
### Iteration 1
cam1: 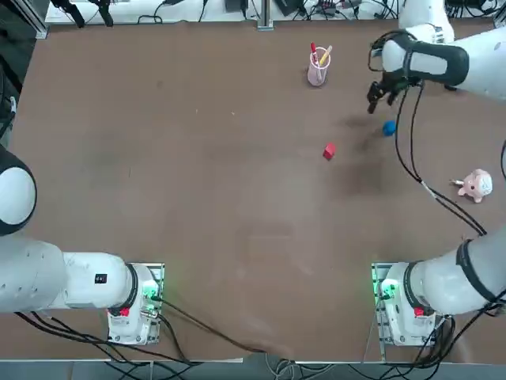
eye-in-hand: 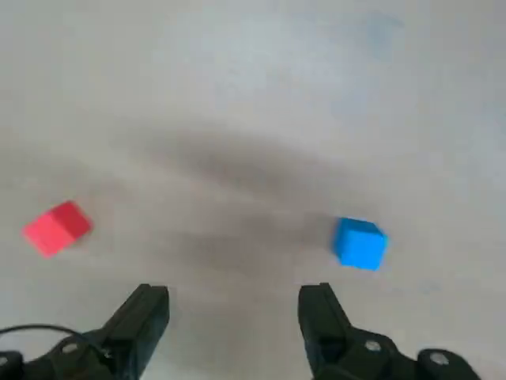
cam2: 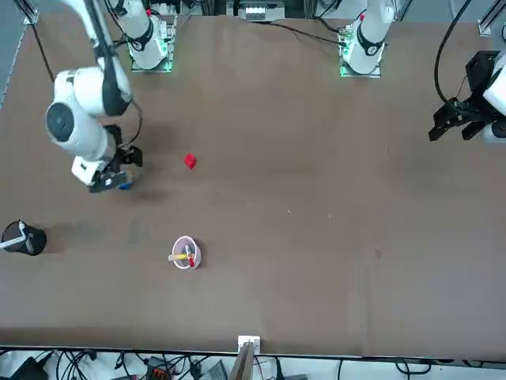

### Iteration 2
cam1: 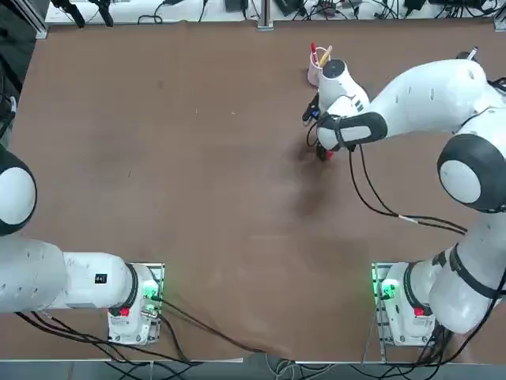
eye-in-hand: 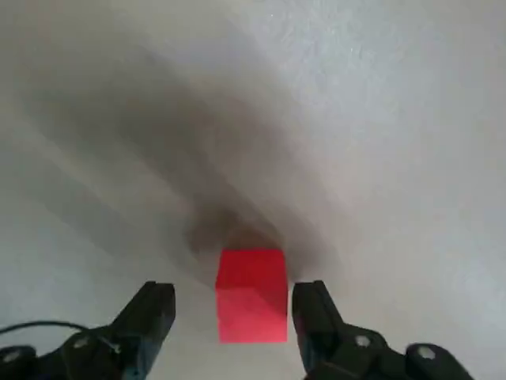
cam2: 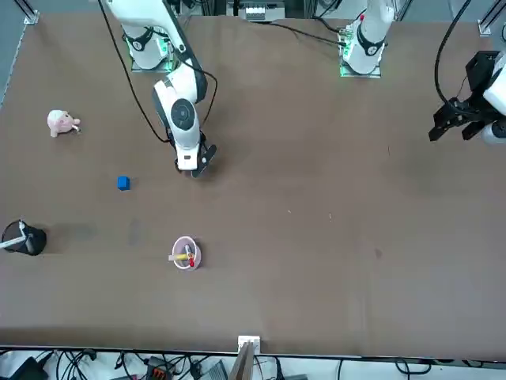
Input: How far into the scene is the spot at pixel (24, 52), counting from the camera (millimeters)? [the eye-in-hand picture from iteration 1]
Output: About 262 mm
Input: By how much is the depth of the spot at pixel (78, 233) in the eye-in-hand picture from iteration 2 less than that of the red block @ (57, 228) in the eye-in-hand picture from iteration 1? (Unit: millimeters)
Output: 102 mm
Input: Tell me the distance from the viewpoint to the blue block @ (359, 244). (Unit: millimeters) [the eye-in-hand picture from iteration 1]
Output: About 276 mm
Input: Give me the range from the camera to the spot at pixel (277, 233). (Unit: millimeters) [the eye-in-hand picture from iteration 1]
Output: About 308 mm
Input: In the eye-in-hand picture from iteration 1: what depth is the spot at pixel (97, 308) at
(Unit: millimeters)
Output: About 334 mm
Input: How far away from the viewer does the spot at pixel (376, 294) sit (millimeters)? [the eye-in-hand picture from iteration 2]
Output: About 187 mm
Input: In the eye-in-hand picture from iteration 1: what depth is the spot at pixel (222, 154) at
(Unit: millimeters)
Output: About 285 mm
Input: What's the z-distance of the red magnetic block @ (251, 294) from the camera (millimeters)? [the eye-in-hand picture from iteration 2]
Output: About 142 mm
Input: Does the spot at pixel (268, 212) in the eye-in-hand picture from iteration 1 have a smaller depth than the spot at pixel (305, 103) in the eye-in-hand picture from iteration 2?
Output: No
